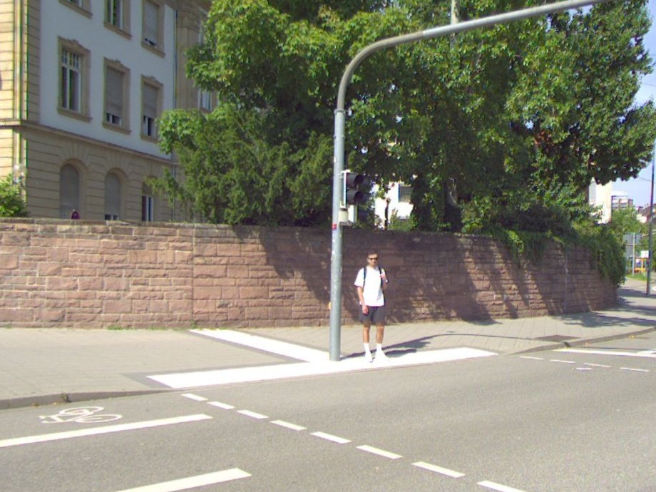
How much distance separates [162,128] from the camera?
694 inches

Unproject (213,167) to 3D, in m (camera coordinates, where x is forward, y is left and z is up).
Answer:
(17.11, 2.74, 1.81)

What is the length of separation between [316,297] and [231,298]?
2098 millimetres

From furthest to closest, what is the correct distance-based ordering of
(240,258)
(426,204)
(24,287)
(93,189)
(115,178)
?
1. (115,178)
2. (93,189)
3. (426,204)
4. (240,258)
5. (24,287)

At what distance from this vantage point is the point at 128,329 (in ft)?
50.8

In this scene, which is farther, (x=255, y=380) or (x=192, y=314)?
(x=192, y=314)

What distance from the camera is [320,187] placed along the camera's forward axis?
15.6 meters

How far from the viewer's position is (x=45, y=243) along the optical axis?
15245 mm

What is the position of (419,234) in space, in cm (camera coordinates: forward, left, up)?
(1863, -242, 29)

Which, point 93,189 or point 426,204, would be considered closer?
point 426,204

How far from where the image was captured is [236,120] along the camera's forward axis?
15.4 meters

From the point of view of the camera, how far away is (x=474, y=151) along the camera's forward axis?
66.8 feet

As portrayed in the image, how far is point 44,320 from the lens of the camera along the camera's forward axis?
15.2 meters

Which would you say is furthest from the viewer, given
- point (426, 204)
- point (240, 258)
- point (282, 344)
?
point (426, 204)

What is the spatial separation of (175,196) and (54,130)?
586 inches

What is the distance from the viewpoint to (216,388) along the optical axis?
30.7ft

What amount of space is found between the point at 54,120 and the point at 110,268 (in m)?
15.6

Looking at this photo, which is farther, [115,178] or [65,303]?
[115,178]

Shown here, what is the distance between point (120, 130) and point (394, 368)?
82.5 feet

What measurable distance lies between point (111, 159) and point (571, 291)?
20632 mm

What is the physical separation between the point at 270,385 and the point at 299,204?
663 cm

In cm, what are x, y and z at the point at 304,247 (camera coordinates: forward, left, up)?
(1703, 57, -3)

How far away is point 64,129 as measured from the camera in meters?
29.4
